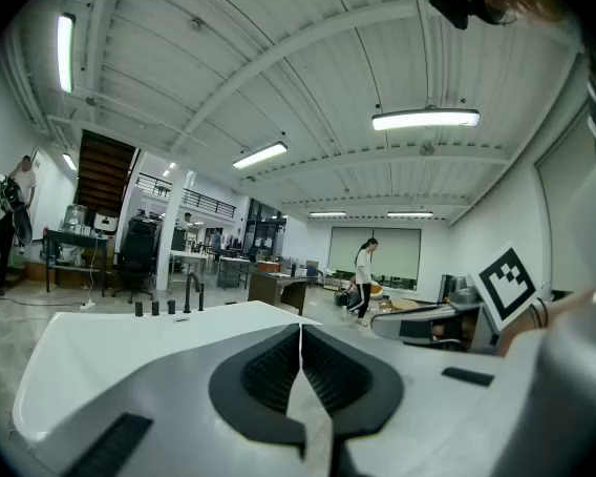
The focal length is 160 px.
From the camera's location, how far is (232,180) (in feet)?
13.267

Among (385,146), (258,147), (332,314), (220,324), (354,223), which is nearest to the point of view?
(220,324)

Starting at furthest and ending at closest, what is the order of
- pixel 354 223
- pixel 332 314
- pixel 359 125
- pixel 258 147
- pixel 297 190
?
pixel 354 223 > pixel 297 190 > pixel 332 314 > pixel 258 147 > pixel 359 125

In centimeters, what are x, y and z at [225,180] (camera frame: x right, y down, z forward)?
(-191.2, -154.7, 385.8)

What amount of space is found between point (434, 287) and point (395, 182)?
4.125m

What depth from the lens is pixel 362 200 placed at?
14.153 feet

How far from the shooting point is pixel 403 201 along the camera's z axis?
3710mm

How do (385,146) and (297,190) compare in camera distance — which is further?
(297,190)

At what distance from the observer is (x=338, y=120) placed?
6.306ft

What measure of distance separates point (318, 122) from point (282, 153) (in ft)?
3.490

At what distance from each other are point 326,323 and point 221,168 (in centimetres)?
424.8

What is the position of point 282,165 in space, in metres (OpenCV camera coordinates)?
(-0.335, -1.613, 3.336)

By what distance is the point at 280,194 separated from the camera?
5.066 meters

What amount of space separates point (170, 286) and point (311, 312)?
9.925 feet

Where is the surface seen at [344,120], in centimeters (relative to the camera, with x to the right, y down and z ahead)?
(64.7, -166.4, 190.3)

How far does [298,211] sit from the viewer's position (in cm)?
555.3

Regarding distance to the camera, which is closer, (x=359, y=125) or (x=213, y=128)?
(x=359, y=125)

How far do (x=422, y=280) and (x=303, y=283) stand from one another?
479.8 centimetres

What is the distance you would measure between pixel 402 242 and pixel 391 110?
4.770 m

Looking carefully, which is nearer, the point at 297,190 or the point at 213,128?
the point at 213,128

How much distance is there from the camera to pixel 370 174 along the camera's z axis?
3.135 metres

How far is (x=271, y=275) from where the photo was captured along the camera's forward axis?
2083 millimetres

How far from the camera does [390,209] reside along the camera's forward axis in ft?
15.302
